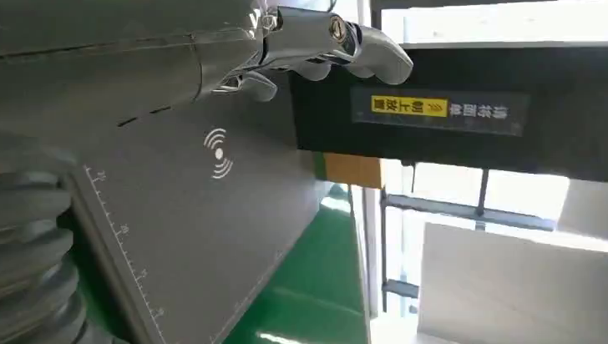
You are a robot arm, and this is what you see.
1. Distance from camera to the surface at (423, 61): does it exceed 30in? (Y/N)
N.
2. If you measured from the camera, would the surface at (84, 254) or the surface at (588, 171) be closer?
The surface at (84, 254).
3. So how far away from us is the surface at (552, 60) in this picture, in inches? Round it.
14in.
4. i need the depth for the surface at (540, 93)
I need it in inches. Round it.
14in.
